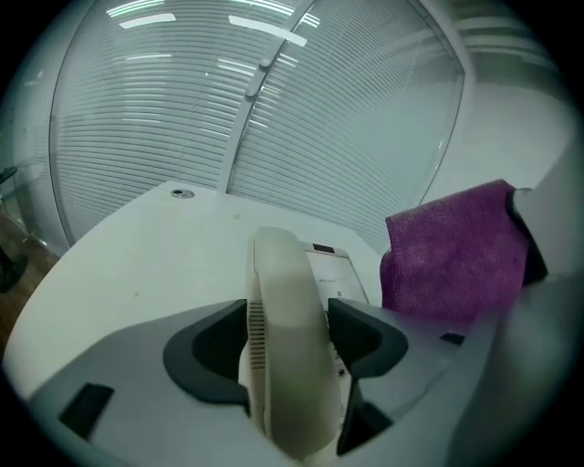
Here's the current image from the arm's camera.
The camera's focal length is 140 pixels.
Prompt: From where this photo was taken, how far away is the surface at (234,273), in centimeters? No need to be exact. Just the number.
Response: 21

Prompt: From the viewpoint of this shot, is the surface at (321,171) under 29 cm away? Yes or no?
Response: no

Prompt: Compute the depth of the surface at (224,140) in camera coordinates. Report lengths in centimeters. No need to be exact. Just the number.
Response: 36

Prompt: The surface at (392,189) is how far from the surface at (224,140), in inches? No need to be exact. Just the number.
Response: 32

